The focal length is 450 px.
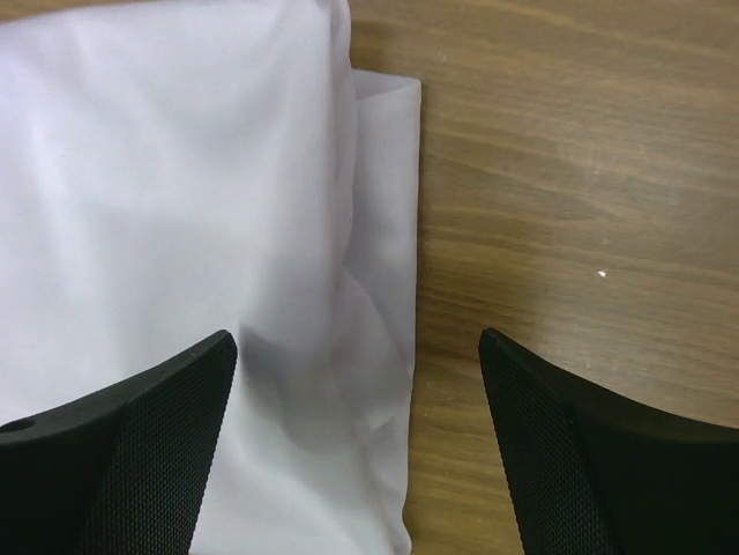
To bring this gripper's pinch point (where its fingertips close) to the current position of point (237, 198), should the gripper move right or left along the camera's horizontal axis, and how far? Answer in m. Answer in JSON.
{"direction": "left", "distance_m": 0.036}

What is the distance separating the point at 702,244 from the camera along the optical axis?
0.144 m

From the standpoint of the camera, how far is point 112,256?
0.525 feet

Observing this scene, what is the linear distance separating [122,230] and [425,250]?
0.346ft

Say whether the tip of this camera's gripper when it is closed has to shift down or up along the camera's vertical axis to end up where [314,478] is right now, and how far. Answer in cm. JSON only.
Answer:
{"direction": "down", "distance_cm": 5.2}

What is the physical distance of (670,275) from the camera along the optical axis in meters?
0.148

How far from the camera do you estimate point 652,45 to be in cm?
13.2

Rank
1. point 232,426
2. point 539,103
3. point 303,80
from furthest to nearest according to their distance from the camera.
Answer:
point 232,426 > point 539,103 > point 303,80

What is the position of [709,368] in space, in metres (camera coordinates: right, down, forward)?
(0.115, 0.030, 0.154)

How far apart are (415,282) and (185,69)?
9.8cm

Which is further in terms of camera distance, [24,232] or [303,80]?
[24,232]

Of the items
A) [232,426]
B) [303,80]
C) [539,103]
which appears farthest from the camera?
[232,426]

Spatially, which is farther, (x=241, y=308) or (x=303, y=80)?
(x=241, y=308)

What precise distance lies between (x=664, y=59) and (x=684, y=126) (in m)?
0.021

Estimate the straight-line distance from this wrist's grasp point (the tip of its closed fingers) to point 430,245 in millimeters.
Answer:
42

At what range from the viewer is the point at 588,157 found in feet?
0.469

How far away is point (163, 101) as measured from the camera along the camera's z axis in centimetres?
13.8

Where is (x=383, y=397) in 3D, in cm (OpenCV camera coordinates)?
(0.4, 4.2, 16.4)

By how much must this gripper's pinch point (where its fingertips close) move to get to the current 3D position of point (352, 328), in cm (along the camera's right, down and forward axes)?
(-0.1, -0.3, 0.1)

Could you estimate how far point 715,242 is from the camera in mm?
143

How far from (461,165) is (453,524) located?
145 millimetres

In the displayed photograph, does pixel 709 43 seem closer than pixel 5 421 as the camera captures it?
Yes

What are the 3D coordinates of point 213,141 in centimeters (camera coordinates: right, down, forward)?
(-4.9, -4.2, 13.8)

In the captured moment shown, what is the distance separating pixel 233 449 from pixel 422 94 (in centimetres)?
14.3

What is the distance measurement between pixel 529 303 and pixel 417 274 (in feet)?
0.132

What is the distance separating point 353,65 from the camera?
0.148 metres

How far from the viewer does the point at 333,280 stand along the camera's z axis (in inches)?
5.41
